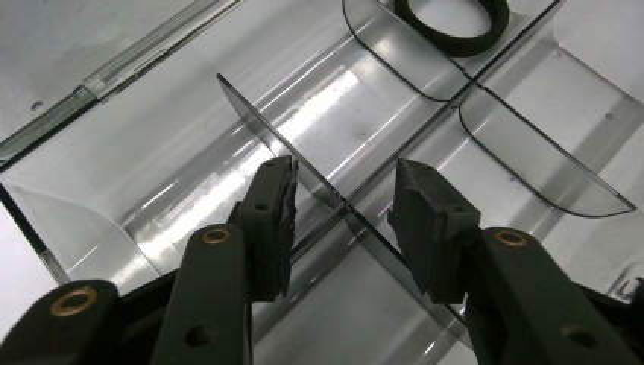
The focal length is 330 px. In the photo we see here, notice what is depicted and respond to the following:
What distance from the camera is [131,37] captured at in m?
0.143

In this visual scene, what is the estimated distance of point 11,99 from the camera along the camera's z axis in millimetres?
134

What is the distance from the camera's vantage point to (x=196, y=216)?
0.119 meters

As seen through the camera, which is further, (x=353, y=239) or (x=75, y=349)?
(x=353, y=239)

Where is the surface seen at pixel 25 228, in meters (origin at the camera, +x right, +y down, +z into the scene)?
(-0.068, 0.011, 0.075)

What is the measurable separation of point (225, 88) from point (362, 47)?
0.205 ft

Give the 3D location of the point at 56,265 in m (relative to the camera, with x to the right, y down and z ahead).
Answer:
(-0.059, 0.018, 0.073)

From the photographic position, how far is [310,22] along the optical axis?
0.143m

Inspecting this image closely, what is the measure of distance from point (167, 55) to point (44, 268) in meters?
0.093

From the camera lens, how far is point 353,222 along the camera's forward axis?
0.113 metres

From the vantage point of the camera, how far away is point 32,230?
75 mm

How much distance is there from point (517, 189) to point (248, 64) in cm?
11.6

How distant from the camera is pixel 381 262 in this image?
0.114m

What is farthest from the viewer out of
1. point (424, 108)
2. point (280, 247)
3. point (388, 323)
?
point (424, 108)

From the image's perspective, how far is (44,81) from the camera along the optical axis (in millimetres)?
137

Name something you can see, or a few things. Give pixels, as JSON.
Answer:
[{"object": "thin clear divider", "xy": [266, 126]}, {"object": "black ring", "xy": [447, 29]}]

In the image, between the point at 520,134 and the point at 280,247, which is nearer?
the point at 280,247

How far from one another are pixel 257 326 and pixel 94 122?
0.102 meters
